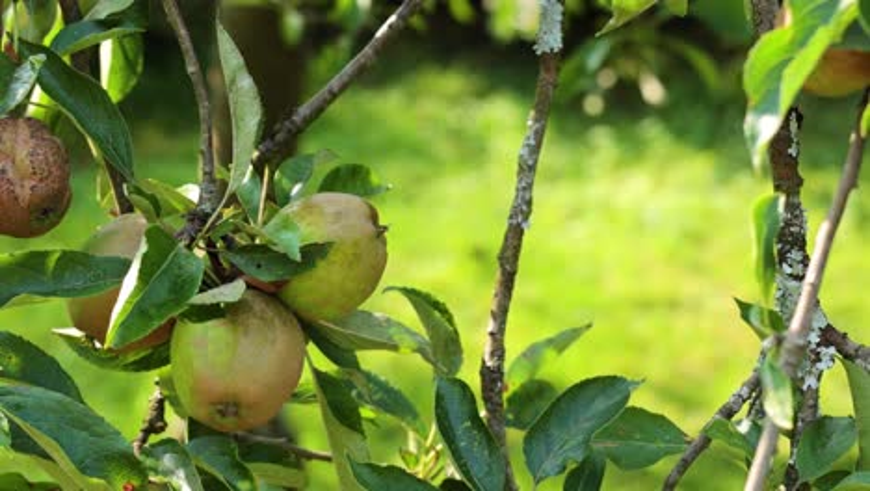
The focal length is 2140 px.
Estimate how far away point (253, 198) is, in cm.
95.2
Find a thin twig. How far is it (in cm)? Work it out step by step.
Location: (287, 447)
Endpoints: (237, 434), (331, 460)
Span in the image = sqrt((331 - 237)^2 + (460 - 434)^2) = 98 px
Actual span ≈ 5.0 cm
Distance from the camera = focal length * actual span / span in the image = 2140 * 5.0 / 98 = 109.2 cm
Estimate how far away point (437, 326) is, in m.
1.032
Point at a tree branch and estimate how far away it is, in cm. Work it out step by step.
Location: (151, 421)
Endpoints: (138, 454), (158, 382)
Span in the image = sqrt((158 - 138)^2 + (454 - 382)^2) = 75 px
Actual span ≈ 3.5 cm
Distance from the camera = focal length * actual span / span in the image = 2140 * 3.5 / 75 = 99.9 cm
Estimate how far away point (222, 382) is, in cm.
90.9
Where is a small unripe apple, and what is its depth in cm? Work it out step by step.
Location: (238, 363)
Endpoints: (184, 408), (292, 315)
Span in the image = sqrt((292 - 184)^2 + (408 - 315)^2) = 143 px
Actual span ≈ 6.1 cm
Distance from the camera = focal length * actual span / span in the image = 2140 * 6.1 / 143 = 91.3 cm
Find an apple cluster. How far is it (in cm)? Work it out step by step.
Location: (261, 320)
Endpoints: (123, 350), (383, 250)
Span in the image = sqrt((383 - 123)^2 + (350 - 250)^2) = 279 px
Actual span ≈ 12.0 cm
Distance from the camera = focal length * actual span / span in the image = 2140 * 12.0 / 279 = 92.0 cm
